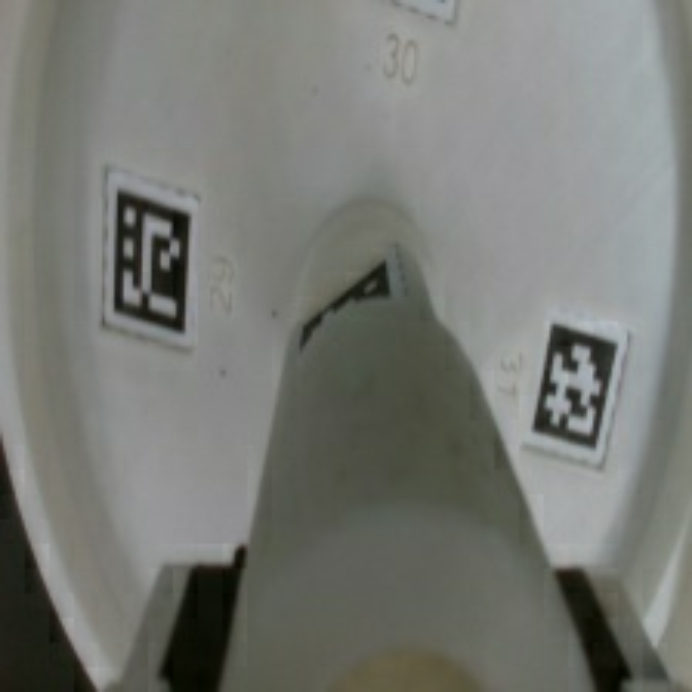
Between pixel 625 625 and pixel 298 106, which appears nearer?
pixel 625 625

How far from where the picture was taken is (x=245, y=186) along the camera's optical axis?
0.132 meters

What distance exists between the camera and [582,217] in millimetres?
135

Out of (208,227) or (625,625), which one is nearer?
(625,625)

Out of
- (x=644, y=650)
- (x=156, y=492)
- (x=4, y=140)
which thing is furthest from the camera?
(x=156, y=492)

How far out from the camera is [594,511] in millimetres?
150

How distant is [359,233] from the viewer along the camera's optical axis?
134 millimetres

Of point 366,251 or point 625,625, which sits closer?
point 625,625

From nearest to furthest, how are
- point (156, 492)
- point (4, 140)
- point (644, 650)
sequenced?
1. point (644, 650)
2. point (4, 140)
3. point (156, 492)

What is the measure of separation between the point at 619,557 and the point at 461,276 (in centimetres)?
7.2

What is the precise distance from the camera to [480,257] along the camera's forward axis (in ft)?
0.448

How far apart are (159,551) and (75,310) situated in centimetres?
4.7

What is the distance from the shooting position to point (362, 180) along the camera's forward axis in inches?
5.20

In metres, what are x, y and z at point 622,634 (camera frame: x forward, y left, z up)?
(0.080, -0.045, -0.027)

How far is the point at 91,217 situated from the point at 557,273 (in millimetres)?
128

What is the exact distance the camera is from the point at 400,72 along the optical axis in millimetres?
127

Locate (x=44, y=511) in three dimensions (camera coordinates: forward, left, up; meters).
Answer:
(0.136, 0.085, -0.027)

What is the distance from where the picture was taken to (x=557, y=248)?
136 millimetres

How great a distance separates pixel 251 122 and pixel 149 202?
0.030 metres

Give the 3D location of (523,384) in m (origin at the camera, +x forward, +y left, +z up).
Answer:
(0.144, -0.051, -0.007)

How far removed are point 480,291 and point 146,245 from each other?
93 millimetres

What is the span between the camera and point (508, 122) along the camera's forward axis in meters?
0.130

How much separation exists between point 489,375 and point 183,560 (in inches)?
3.86
